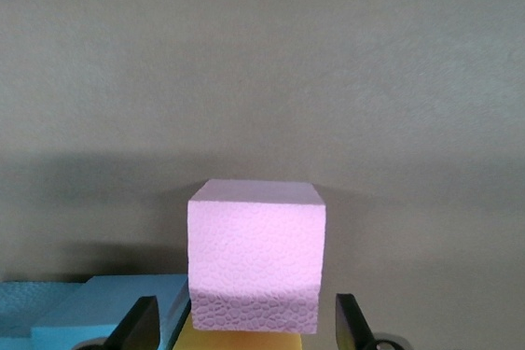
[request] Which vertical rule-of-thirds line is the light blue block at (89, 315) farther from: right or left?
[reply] right
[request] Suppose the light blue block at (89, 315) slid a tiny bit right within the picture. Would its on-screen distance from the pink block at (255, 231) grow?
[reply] no
